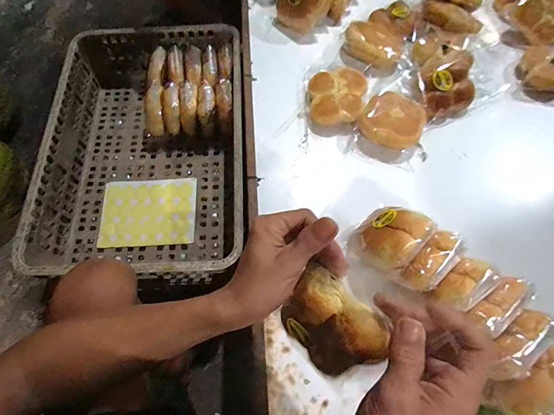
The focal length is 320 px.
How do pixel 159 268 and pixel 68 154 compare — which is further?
pixel 68 154

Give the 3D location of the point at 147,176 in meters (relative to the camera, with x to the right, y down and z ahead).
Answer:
(-0.338, -0.080, 0.798)

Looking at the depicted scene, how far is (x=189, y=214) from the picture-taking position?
0.741 m

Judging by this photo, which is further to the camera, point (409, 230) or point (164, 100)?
point (164, 100)

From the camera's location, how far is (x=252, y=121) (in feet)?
2.133

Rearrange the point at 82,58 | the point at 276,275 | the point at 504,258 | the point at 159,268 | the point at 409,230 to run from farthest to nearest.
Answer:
the point at 82,58 → the point at 504,258 → the point at 159,268 → the point at 409,230 → the point at 276,275

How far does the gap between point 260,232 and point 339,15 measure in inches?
28.51

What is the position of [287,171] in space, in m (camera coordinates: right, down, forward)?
(0.017, -0.070, 0.620)

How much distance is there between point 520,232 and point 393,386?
53.3 centimetres

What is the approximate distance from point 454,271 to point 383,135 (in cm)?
28.5

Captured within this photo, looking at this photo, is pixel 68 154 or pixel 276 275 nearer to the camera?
pixel 276 275

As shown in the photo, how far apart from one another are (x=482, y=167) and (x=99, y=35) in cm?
94.3

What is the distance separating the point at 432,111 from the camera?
651 mm

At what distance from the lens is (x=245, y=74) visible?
0.705m

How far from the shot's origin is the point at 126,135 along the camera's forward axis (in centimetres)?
83.1

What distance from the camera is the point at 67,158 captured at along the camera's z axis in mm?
720

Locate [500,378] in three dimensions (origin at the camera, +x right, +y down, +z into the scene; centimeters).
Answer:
(26.2, 20.3, 40.8)

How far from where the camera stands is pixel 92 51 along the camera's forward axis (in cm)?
80.3

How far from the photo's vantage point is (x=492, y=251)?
62.6 centimetres

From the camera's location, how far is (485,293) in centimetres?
43.2

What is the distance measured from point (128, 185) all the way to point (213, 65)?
370 mm

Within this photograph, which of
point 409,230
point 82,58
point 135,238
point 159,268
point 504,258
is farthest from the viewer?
point 82,58

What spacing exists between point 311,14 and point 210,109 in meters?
0.308
